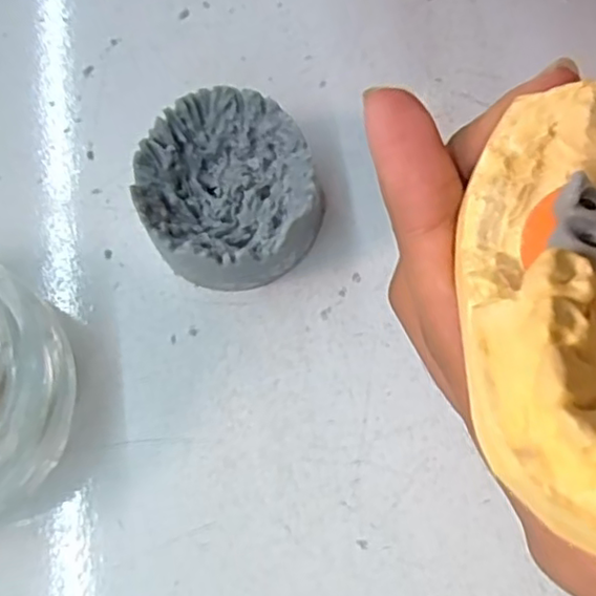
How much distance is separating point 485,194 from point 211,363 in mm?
116

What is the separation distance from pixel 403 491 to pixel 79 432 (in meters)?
0.091

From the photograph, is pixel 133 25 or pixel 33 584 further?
pixel 133 25

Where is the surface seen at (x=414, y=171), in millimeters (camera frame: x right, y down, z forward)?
(19, -20, 107)

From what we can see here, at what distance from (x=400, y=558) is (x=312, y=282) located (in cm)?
7.9

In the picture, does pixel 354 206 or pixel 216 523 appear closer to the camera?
pixel 216 523

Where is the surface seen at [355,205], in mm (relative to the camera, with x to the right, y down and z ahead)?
(18, -29, 209)

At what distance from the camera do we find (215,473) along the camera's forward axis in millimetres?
186

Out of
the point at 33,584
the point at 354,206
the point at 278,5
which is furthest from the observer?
the point at 278,5

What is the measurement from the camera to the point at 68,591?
0.586 feet

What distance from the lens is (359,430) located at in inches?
7.43

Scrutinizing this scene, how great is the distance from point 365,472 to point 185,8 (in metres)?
0.165

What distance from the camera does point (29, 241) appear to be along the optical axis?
0.680 ft

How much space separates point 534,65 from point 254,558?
17.5 cm

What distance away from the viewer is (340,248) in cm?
20.4

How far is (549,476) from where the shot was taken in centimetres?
6.9

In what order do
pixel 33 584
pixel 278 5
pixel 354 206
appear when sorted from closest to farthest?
pixel 33 584, pixel 354 206, pixel 278 5

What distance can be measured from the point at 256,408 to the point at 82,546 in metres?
0.058

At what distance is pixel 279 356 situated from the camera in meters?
0.195

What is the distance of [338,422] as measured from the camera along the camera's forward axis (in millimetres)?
190

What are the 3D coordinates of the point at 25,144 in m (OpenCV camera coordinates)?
(-0.088, -0.050, 0.218)

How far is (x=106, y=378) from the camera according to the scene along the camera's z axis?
194 mm
